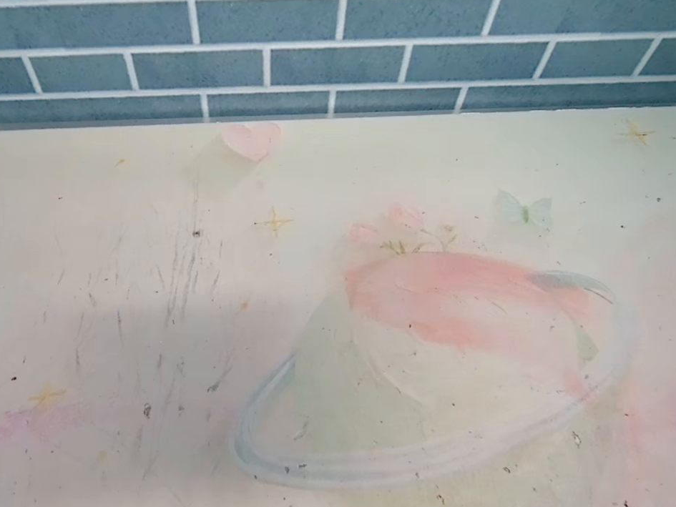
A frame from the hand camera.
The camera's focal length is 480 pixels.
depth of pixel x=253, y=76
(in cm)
around 43.9 cm
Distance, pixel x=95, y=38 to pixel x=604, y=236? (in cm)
around 43.2 cm
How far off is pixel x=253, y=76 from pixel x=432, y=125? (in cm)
around 16.6 cm
